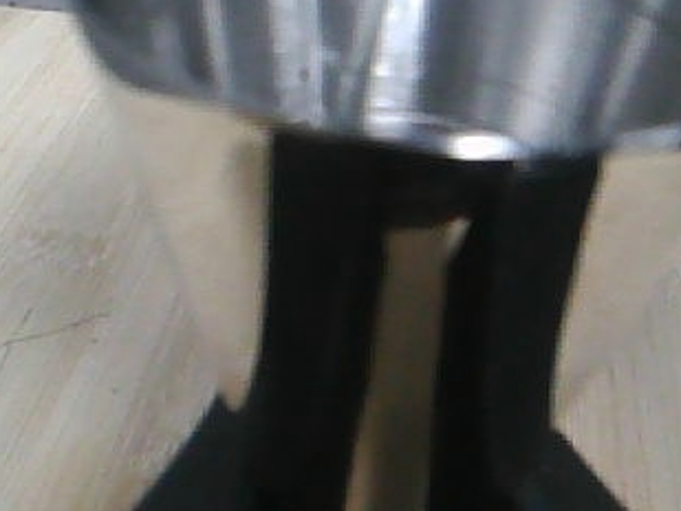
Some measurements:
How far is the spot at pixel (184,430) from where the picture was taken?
I'd estimate 18.9 centimeters.

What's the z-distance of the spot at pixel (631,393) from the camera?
Roughly 19.8 centimeters from the viewpoint.

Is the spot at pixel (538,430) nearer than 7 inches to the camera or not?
yes

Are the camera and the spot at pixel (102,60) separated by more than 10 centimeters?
no

